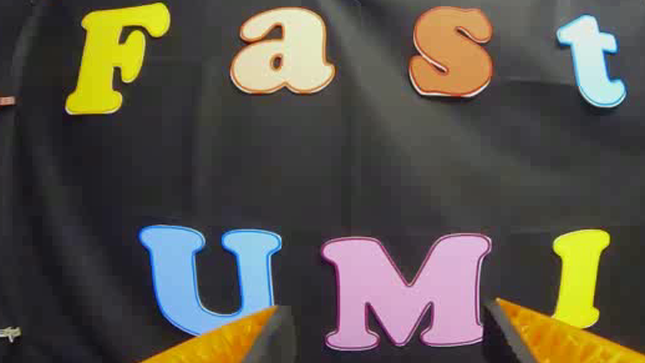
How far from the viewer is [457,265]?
800 millimetres

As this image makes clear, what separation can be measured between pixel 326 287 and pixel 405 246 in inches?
7.36

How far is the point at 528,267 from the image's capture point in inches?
31.11

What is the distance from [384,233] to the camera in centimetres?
81.4

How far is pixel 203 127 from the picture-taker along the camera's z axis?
33.25 inches

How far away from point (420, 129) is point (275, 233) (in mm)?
387

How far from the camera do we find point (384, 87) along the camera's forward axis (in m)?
0.835

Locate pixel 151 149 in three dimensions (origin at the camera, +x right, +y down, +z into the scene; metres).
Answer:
(-0.381, -0.070, 0.848)

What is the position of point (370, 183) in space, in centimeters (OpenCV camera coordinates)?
(9.6, 0.6, 82.1)

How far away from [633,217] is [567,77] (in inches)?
16.99

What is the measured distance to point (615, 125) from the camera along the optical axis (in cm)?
79.3

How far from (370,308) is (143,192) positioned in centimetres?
55.4

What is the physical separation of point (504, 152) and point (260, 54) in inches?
23.23

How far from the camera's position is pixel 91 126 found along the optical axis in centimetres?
85.8

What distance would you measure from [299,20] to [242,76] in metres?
0.198

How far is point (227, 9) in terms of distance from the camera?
0.872m

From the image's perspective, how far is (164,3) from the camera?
879 millimetres

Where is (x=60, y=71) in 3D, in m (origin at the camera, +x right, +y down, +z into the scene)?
(-0.701, -0.289, 0.871)
